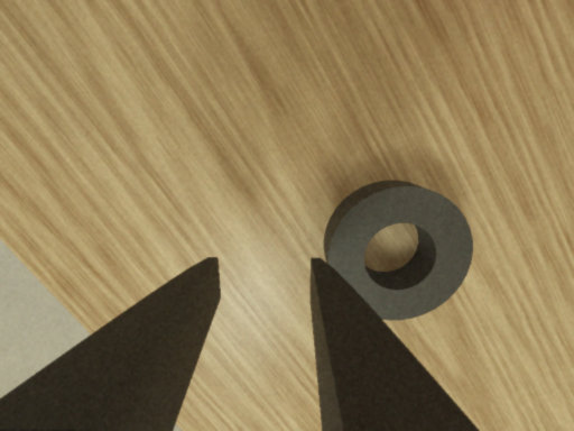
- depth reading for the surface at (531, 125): 13.4 centimetres
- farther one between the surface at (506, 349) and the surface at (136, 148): the surface at (506, 349)
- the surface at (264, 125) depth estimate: 13.5 centimetres
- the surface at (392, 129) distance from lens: 13.5 centimetres
